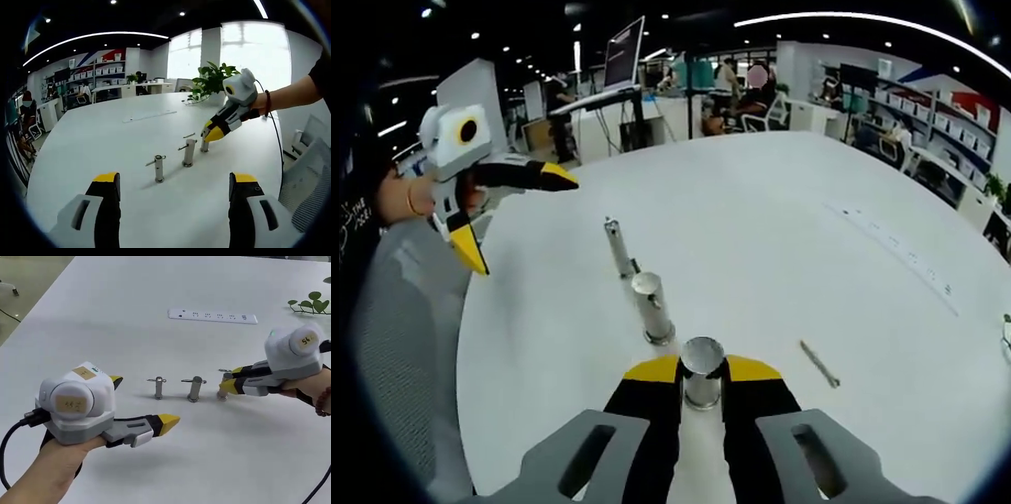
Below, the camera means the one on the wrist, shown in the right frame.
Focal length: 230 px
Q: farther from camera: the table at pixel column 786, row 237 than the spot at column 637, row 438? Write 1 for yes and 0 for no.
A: 1
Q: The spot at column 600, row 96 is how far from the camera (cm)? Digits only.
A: 52.0
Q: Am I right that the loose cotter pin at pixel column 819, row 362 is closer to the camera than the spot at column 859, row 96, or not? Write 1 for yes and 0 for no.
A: 1
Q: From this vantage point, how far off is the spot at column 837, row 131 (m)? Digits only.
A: 2.659
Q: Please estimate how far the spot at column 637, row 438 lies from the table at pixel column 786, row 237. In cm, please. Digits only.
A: 27.5
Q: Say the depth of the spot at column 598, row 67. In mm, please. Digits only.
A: 3459
